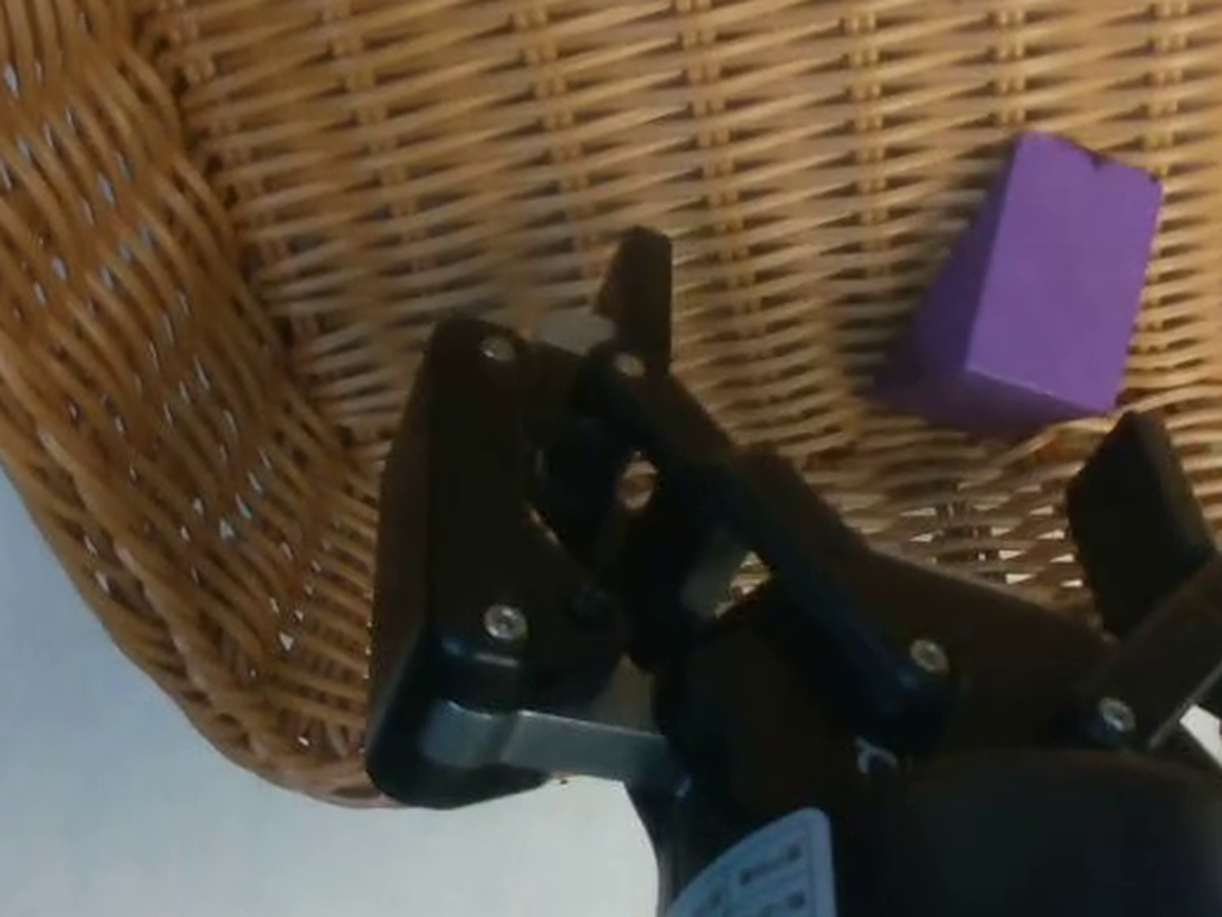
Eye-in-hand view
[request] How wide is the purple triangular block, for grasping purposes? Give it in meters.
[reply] 0.035 metres
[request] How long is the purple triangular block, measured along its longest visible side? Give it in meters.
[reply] 0.055 metres
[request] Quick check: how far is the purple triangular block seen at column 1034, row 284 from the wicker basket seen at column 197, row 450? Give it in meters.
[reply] 0.148 metres
